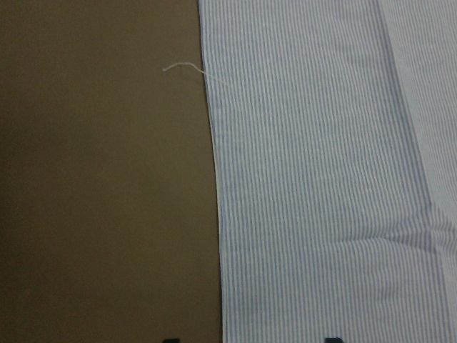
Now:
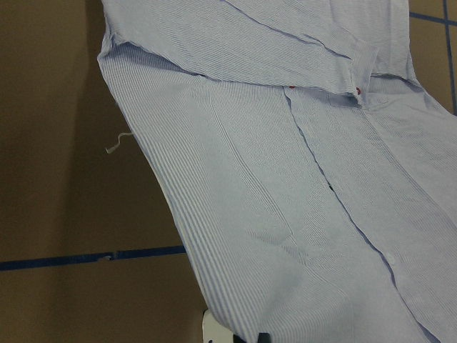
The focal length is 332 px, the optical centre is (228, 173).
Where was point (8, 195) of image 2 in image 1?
out of view
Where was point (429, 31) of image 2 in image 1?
out of view
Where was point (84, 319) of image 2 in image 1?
out of view
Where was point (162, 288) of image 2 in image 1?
out of view
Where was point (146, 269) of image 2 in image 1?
out of view
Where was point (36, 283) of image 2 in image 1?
out of view
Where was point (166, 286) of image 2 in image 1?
out of view
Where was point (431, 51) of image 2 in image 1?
out of view
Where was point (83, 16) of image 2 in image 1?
out of view
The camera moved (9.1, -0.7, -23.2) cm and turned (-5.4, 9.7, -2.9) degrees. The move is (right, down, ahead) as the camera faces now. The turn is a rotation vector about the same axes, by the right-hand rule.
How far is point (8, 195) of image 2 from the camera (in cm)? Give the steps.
Same point in image 1: out of view, so can't triangulate
Depth ~ 37.1 cm
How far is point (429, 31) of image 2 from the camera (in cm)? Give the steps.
Same point in image 1: out of view, so can't triangulate
Depth ~ 61.9 cm
